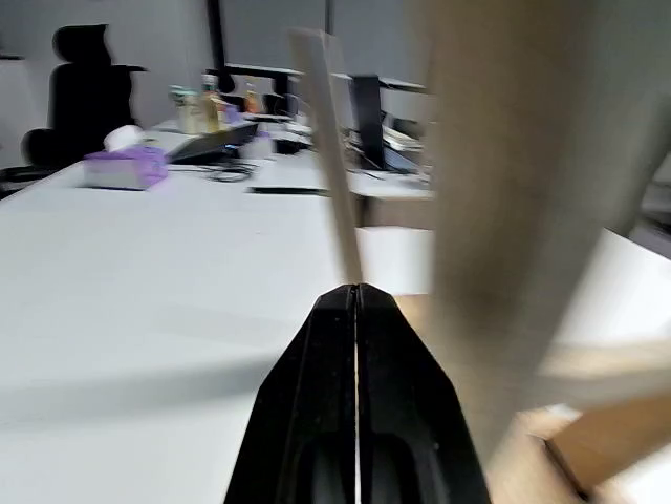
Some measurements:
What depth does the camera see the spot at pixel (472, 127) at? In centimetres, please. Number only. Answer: 6.2
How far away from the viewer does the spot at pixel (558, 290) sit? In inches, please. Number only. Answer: 2.9
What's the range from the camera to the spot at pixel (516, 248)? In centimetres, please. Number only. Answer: 6.9
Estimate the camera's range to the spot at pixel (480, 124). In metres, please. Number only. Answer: 0.061
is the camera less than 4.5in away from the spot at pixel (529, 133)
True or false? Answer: true
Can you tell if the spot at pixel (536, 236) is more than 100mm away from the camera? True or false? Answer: false
